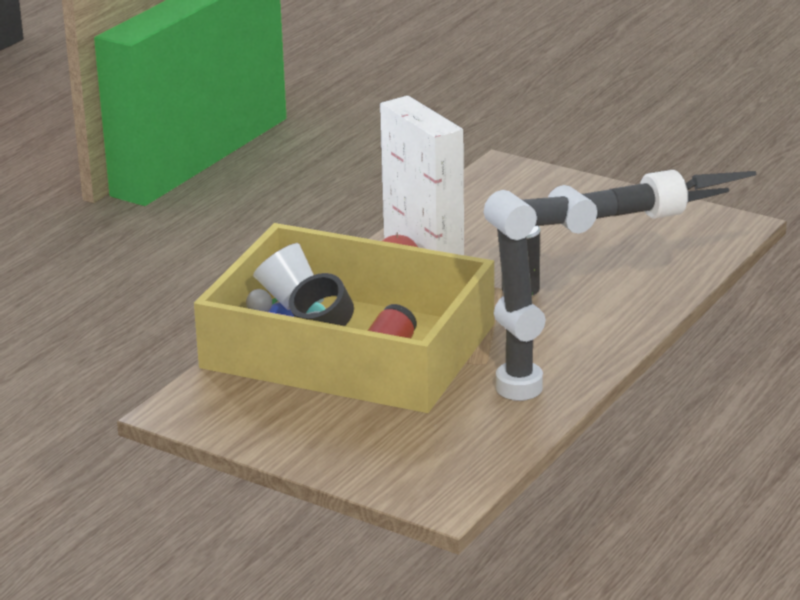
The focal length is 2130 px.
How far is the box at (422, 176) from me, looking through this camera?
approx. 3.63 m
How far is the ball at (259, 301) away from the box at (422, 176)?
approx. 0.39 m
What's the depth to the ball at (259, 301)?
approx. 3.45 m
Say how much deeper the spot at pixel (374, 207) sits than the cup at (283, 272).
approx. 2.19 m
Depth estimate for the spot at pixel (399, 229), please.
approx. 3.76 m
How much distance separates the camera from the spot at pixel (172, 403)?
approx. 3.36 m
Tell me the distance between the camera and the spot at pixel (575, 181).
approx. 4.03 m
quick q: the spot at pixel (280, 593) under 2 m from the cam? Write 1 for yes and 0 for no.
0
